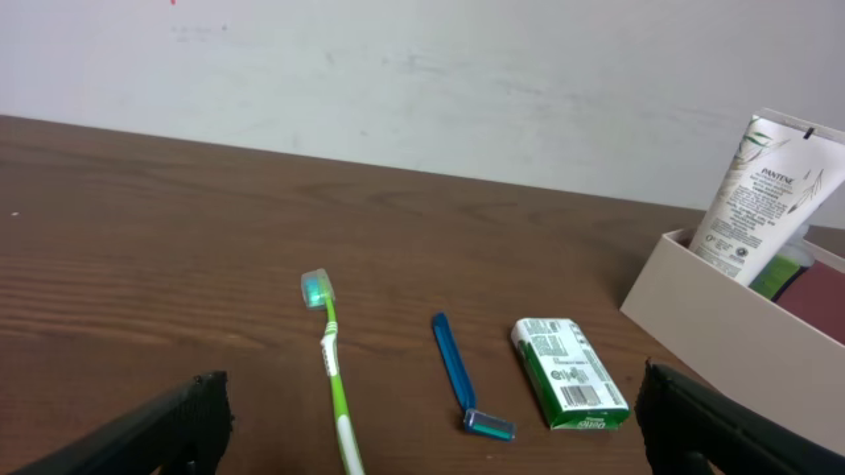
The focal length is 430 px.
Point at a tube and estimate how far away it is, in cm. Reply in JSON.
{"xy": [784, 176], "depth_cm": 30.6}
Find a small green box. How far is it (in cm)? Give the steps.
Pixel: (582, 401)
Opposite edges: (540, 320), (594, 427)
Size in the image = √((594 - 540)² + (427 - 320)²) = 120 px
Physical size ≈ 8.5 cm
Depth = focal length × physical size / size in the image = 430 × 8.5 / 120 = 30.5 cm
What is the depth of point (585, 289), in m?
0.45
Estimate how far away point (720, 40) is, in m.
0.56
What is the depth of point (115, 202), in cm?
41.1
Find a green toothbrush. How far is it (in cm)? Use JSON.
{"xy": [318, 294], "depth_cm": 34.4}
